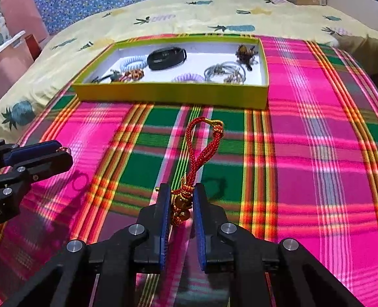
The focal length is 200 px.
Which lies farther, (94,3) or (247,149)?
(94,3)

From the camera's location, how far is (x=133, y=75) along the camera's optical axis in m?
0.286

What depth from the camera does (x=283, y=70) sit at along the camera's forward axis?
26.9 centimetres

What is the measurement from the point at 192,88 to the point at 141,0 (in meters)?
1.345

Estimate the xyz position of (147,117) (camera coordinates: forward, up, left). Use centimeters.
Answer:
(23.6, 4.3, 4.9)

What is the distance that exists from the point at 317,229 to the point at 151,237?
0.135m

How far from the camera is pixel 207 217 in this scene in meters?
0.092

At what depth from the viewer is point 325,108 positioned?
21.1 centimetres

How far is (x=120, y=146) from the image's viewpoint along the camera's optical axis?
8.35 inches

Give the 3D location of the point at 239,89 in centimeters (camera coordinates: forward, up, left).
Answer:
(20.8, 6.8, -5.6)

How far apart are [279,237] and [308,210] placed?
3.6 cm

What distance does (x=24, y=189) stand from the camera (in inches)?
4.10

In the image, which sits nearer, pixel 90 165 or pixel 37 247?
pixel 37 247

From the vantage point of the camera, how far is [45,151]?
155 millimetres

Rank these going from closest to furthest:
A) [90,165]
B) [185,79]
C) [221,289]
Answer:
[221,289] < [90,165] < [185,79]

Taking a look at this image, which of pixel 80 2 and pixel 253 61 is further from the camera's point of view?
pixel 80 2

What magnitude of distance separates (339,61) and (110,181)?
42.4cm

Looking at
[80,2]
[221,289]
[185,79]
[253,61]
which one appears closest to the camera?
[221,289]

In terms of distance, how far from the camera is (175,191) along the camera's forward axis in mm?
130

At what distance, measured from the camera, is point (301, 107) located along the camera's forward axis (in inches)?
8.57

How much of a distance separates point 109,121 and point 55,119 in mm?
110

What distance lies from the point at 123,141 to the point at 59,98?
20.3cm

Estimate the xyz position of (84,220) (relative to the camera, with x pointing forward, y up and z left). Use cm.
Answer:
(16.1, -6.4, 9.5)
